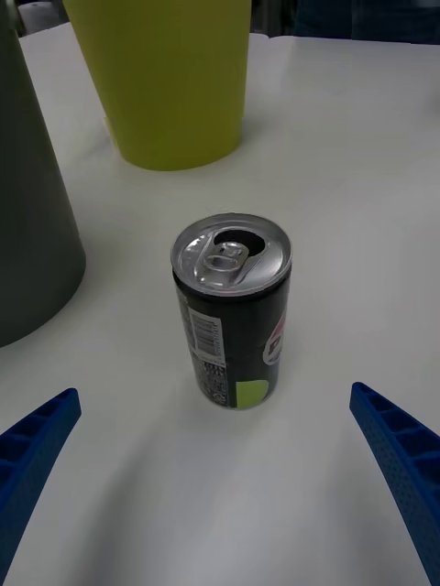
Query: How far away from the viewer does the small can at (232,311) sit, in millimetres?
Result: 146 millimetres
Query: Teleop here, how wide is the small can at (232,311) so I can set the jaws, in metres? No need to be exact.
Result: 0.05 metres
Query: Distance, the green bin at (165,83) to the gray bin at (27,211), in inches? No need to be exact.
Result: 8 inches
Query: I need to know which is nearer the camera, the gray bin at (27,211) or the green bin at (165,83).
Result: The gray bin
